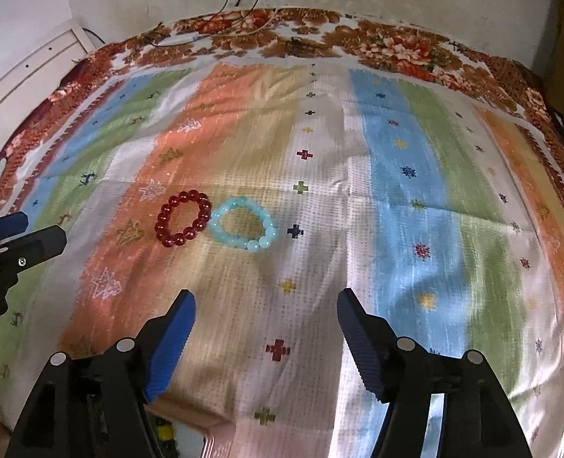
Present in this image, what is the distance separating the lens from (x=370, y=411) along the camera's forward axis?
159 mm

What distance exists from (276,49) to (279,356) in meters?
0.69

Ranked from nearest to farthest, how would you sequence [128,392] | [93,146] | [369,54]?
[128,392]
[93,146]
[369,54]

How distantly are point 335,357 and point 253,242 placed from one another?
0.435 ft

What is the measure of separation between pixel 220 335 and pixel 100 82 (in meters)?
0.84

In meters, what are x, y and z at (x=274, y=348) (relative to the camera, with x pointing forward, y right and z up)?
(0.196, -0.005, -0.099)

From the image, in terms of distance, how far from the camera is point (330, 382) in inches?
6.82

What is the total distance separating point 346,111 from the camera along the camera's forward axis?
1.245ft

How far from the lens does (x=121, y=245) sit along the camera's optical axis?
0.825 ft

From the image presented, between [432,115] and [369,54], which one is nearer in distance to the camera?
[432,115]

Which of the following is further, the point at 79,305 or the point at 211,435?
the point at 79,305

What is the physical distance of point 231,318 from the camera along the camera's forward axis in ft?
0.69

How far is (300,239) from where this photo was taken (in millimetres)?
252

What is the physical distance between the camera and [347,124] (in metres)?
0.35

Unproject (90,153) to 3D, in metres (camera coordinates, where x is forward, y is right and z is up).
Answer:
(0.354, -0.347, 0.140)

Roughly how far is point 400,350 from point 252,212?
219 mm

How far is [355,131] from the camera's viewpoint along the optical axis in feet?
1.13

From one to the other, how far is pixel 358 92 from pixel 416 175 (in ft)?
0.77

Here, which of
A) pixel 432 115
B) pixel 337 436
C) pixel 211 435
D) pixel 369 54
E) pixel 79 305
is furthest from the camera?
pixel 369 54

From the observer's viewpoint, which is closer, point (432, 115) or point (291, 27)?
point (432, 115)

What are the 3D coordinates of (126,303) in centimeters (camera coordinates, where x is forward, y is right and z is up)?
(21.5, -15.6, -7.5)

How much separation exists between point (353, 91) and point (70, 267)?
54.4cm

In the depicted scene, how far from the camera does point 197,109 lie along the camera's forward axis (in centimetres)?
40.1
